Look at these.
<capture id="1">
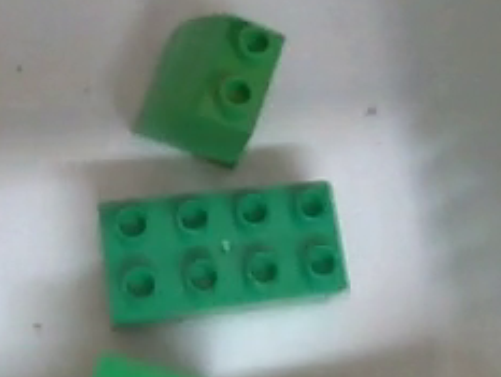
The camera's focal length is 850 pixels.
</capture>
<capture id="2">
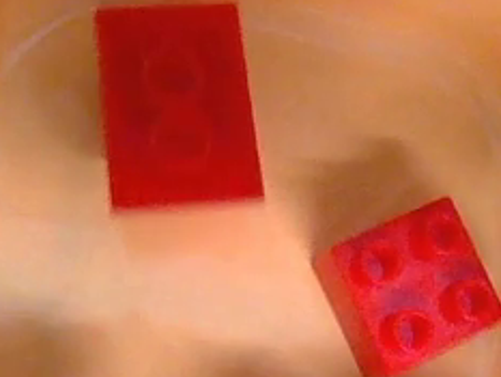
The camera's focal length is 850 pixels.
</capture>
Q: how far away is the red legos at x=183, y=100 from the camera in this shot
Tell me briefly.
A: About 18.4 cm from the camera.
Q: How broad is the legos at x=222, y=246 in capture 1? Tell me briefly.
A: Just about 3.1 cm.
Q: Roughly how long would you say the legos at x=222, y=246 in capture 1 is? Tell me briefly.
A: Around 6.3 cm long.
